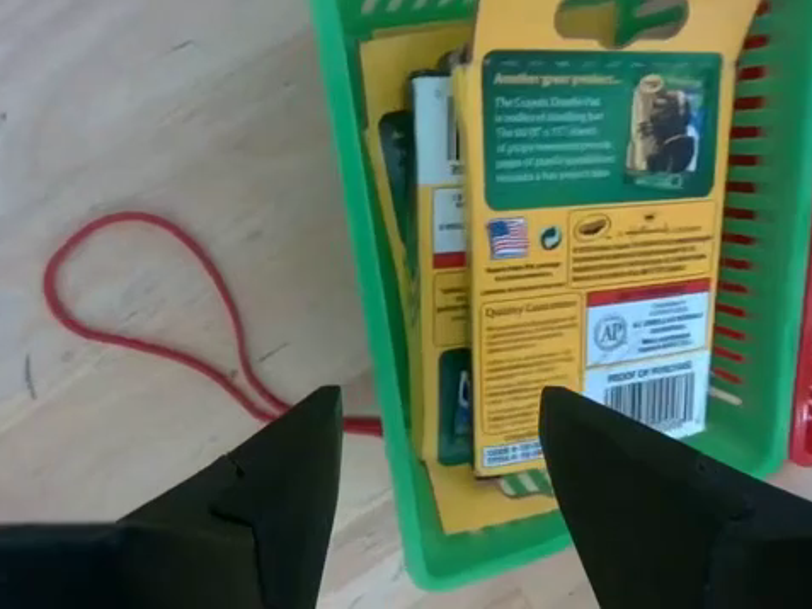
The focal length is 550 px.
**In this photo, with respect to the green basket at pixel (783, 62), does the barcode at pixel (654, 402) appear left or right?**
left

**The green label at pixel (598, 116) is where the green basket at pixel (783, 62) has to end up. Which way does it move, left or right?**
left

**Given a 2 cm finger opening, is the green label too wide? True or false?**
true

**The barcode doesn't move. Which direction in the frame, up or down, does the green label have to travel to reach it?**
down

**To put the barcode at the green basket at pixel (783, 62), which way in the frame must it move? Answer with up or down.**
up

